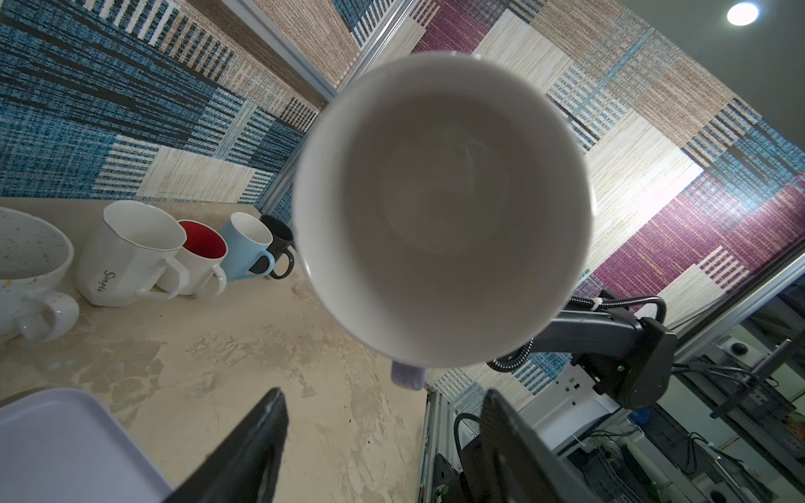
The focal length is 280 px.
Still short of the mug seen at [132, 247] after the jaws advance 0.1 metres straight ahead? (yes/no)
yes
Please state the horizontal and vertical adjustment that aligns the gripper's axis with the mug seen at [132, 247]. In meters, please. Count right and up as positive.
[-0.279, -0.057]
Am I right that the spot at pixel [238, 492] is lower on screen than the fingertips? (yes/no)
yes
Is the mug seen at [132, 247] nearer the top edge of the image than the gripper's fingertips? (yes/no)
yes
